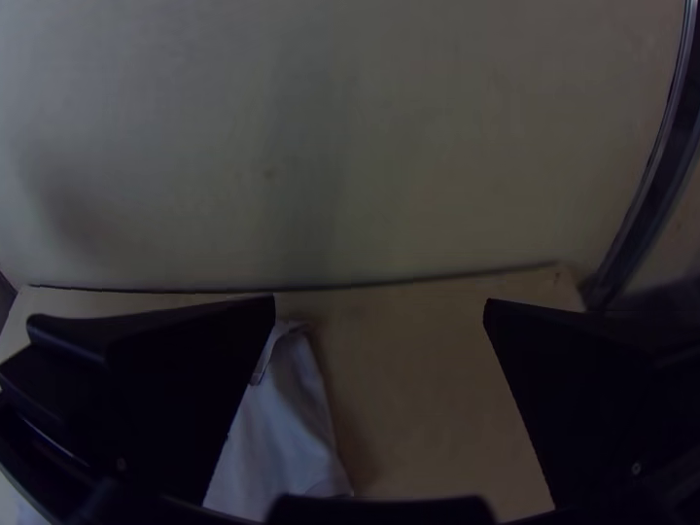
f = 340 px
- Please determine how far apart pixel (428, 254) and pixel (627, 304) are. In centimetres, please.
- 52.4 centimetres.
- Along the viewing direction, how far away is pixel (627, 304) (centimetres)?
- 54.2 centimetres.
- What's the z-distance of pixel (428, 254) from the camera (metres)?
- 0.428 metres.
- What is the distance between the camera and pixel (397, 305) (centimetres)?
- 43.1 centimetres.
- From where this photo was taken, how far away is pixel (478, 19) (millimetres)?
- 216 millimetres.
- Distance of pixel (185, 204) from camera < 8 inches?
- Nope.
